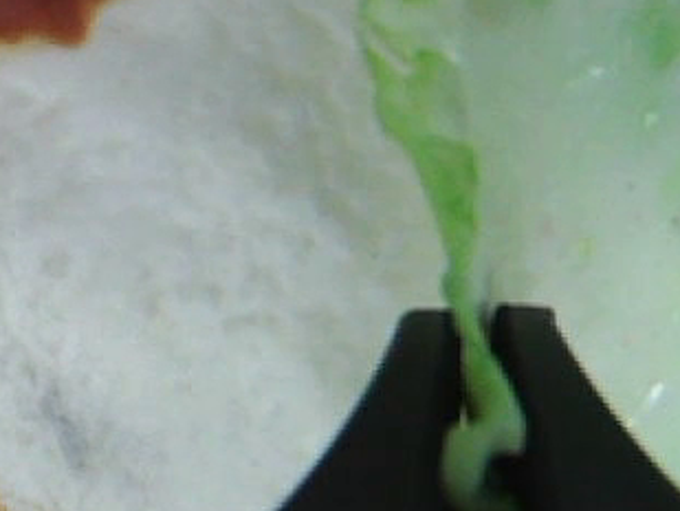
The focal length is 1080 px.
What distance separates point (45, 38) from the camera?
0.429 feet

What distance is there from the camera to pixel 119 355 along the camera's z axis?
5.86 inches

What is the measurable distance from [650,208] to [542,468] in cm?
6.1

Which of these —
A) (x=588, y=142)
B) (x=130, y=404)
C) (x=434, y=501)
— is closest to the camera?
(x=434, y=501)

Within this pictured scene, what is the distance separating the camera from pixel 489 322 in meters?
0.114

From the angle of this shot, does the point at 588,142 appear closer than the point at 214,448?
Yes

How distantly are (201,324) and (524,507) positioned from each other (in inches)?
2.71

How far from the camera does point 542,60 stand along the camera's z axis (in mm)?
123

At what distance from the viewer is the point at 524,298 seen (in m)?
0.139

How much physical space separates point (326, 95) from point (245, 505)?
6.1 centimetres

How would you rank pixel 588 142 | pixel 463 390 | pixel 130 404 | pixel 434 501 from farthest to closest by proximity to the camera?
pixel 130 404 → pixel 588 142 → pixel 463 390 → pixel 434 501

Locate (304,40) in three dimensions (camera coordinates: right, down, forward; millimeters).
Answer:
(-4, -25, 127)

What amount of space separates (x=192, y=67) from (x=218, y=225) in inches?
0.81

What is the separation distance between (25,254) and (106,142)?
19 millimetres

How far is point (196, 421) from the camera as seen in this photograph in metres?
0.153

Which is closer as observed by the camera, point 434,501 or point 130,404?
point 434,501

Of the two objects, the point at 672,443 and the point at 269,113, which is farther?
the point at 672,443

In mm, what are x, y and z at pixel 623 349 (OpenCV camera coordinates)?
(38, 13, 146)

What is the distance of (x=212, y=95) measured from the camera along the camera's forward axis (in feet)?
0.429

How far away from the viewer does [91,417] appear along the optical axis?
15.4cm

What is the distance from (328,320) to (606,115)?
45 millimetres

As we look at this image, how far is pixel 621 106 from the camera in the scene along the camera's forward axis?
0.420ft

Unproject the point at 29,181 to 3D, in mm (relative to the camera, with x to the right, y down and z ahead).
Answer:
(-37, -9, 138)
